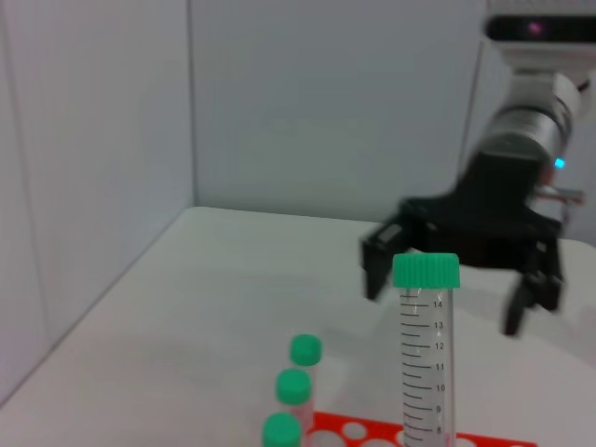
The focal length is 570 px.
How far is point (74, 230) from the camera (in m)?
0.533
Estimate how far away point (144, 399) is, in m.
0.472
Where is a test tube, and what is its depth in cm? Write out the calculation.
Position in the image: (282, 430)
Opposite edges: (263, 429), (301, 429)
Apparent size = 301 - 263 = 38 px
Actual size ≈ 2.0 cm
Distance = focal length × actual size / apparent size = 570 × 2.0 / 38 = 30.0 cm
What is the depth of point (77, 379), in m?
0.492
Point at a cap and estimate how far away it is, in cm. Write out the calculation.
Position in the image: (304, 346)
Opposite edges: (290, 350), (321, 350)
Apparent size = 321 - 290 = 31 px
Actual size ≈ 2.0 cm
Distance = focal length × actual size / apparent size = 570 × 2.0 / 31 = 36.8 cm
